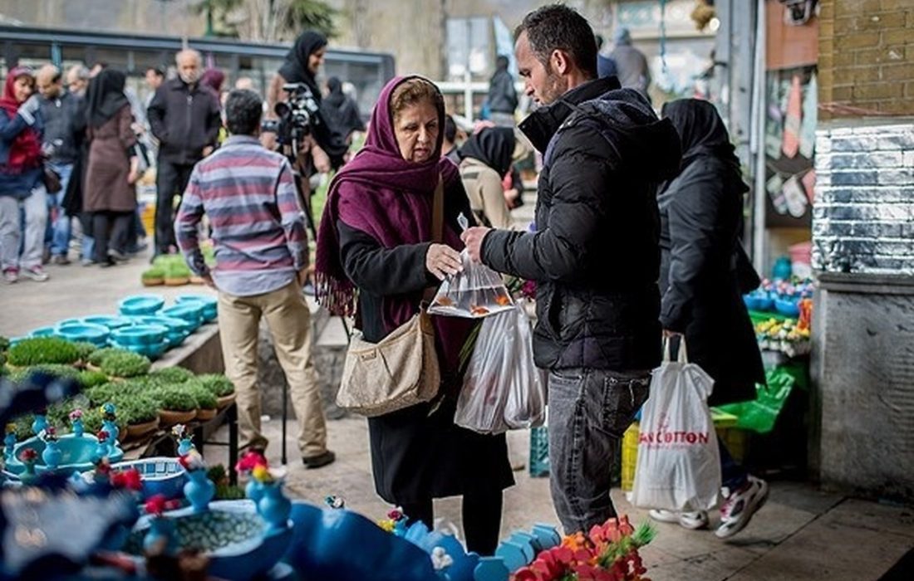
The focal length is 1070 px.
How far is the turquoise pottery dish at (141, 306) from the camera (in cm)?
702.7
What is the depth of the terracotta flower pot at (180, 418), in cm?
453.9
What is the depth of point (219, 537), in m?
1.703
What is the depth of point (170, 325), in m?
6.531
